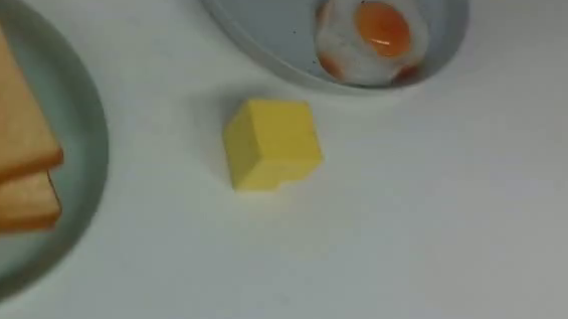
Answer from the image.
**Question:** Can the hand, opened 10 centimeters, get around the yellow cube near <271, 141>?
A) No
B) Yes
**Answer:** B

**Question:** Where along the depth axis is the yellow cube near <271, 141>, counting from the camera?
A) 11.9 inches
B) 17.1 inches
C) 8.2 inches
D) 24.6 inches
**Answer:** B

